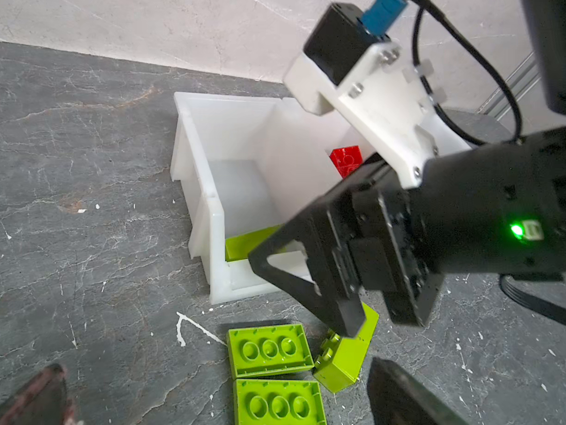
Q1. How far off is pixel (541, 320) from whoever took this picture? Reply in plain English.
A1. Measured from the camera, pixel (541, 320) is 41.3 centimeters away.

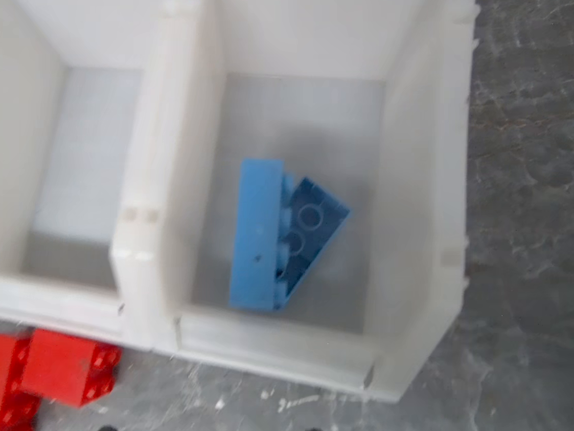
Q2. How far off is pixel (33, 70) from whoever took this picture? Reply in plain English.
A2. Measured from the camera, pixel (33, 70) is 19.8 centimeters away.

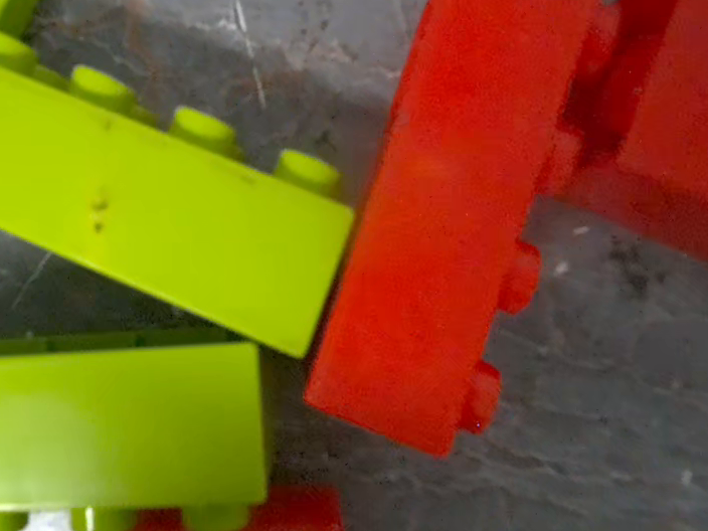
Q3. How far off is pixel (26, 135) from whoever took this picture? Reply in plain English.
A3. Measured from the camera, pixel (26, 135) is 8.5 centimeters away.

